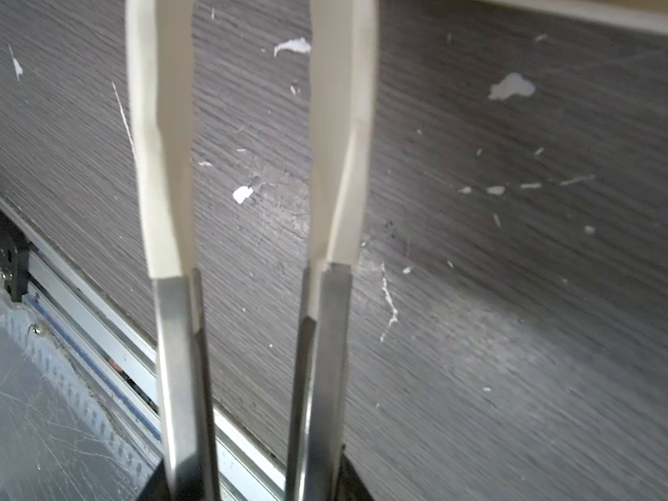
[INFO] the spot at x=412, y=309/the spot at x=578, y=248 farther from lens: spot at x=412, y=309
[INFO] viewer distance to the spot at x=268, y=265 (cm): 17.4
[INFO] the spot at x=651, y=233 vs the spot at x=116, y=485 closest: spot at x=651, y=233
